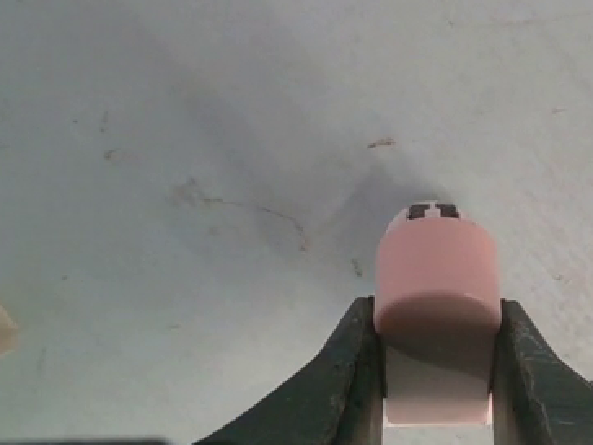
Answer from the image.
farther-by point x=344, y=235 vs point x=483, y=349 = 88 millimeters.
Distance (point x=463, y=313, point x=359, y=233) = 96 millimeters.
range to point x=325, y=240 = 209 millimeters.
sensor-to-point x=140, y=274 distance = 214 millimeters.
